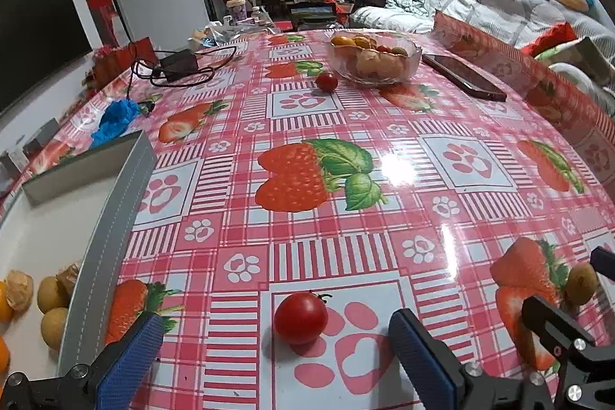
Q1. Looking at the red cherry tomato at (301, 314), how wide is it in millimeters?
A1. The real-world width of the red cherry tomato at (301, 314) is close to 22 millimetres.

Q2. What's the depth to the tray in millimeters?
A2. Relative to the camera, the tray sits at a depth of 207 millimetres.

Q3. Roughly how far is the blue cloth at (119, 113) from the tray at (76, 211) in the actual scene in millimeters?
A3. Measured in 3D, the distance from the blue cloth at (119, 113) to the tray at (76, 211) is 185 millimetres.

